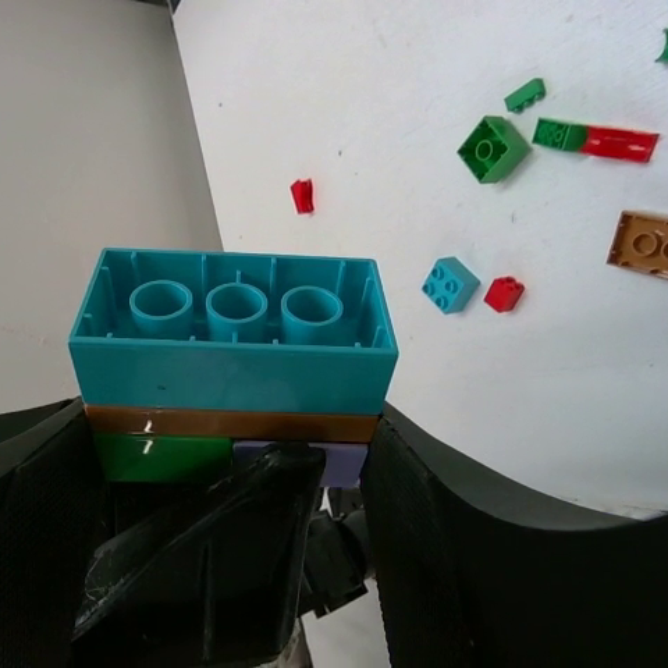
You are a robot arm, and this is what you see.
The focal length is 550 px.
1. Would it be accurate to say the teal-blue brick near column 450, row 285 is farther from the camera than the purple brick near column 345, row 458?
Yes.
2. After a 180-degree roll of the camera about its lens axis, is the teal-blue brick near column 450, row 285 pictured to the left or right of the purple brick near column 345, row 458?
Left.
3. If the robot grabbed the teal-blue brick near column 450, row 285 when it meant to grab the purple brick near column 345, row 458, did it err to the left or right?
Right.
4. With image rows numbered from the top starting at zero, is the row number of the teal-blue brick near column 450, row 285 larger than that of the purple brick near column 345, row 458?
No.
